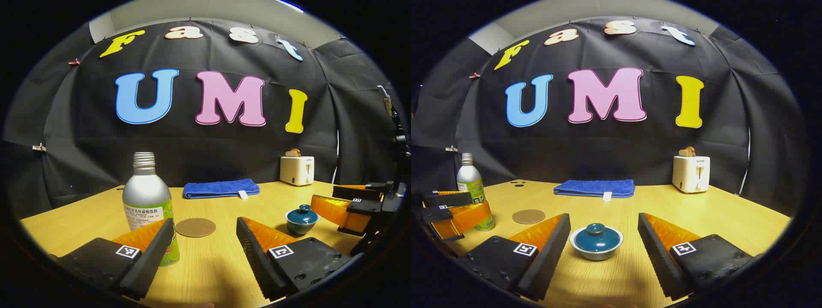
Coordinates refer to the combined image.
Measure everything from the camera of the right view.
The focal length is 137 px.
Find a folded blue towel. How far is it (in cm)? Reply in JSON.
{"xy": [595, 188], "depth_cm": 62.0}
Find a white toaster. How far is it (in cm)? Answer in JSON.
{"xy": [691, 173], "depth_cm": 48.4}
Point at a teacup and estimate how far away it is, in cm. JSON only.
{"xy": [596, 247], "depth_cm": 15.2}
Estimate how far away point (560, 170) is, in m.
0.763
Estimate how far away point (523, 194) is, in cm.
54.3
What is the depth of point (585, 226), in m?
0.308
